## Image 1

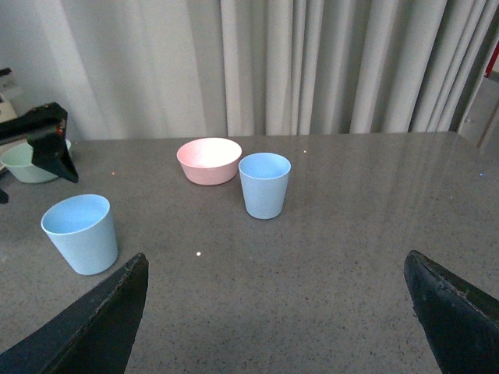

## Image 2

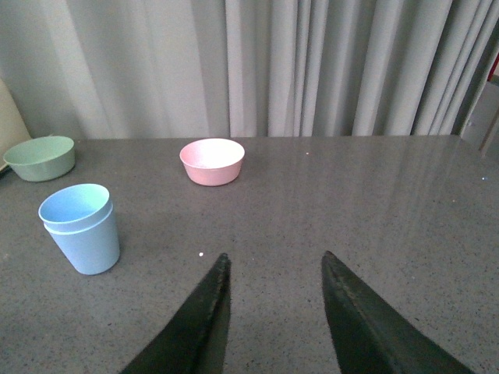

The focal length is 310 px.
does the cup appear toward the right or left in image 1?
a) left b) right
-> a) left
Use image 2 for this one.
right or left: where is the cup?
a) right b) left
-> b) left
